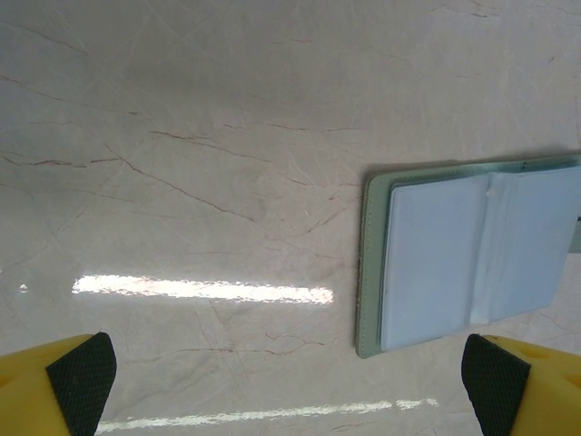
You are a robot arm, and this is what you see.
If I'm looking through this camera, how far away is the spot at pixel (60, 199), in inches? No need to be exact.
Around 5 in.
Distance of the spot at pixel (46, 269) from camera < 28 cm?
yes
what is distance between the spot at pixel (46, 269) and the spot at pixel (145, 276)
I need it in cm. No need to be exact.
Around 4 cm, point to point.
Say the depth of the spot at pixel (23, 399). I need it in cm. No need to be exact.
It's 6 cm away.
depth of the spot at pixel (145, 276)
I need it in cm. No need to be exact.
I'd estimate 15 cm.
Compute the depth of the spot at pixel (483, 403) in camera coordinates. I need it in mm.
Roughly 84 mm.
